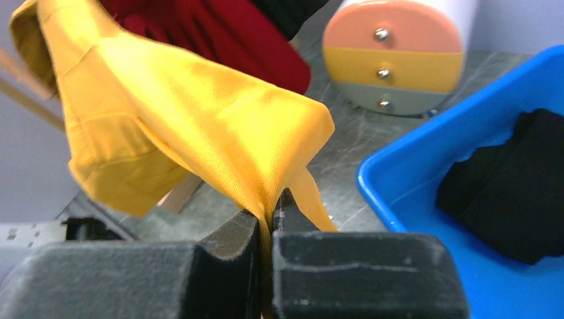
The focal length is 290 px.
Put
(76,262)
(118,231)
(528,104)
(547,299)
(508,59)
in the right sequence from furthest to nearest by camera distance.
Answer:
1. (118,231)
2. (508,59)
3. (528,104)
4. (547,299)
5. (76,262)

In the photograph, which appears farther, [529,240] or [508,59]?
[508,59]

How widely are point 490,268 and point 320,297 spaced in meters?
0.494

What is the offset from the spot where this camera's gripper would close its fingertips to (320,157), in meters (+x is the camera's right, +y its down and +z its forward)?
(0.076, -0.019, 0.452)

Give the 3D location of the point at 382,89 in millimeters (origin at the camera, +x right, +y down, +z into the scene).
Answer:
(175, -127, 532)

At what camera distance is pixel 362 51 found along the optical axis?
48.2 centimetres

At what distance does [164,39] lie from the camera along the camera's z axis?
1.806 feet

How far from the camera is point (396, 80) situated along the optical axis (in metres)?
0.498

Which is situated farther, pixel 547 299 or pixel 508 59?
pixel 508 59

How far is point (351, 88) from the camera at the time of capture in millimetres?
567

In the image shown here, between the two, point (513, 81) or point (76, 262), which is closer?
point (76, 262)

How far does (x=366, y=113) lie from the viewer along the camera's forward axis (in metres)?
0.627

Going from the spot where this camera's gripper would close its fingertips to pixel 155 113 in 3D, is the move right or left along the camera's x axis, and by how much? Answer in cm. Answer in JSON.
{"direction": "left", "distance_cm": 5.2}

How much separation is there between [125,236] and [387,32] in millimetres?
668

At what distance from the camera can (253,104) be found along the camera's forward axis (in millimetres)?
135

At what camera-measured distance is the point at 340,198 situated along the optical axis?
0.540m

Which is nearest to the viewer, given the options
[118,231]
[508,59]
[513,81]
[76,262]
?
[76,262]

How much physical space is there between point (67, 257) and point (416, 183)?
520mm

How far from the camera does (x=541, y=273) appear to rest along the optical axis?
388 mm

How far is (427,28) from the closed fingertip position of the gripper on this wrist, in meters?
0.383

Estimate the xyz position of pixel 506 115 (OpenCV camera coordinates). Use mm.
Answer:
(359, -70, 468)

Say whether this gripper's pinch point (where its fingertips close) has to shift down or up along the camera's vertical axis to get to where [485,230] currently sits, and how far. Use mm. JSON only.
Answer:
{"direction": "down", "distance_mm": 82}

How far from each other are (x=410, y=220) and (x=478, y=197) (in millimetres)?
109

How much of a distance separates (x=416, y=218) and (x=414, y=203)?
0.089 feet

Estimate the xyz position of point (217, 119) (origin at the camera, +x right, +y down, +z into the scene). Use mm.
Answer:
(-31, -17, 128)

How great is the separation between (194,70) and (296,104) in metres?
0.052

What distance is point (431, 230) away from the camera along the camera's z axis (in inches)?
17.92
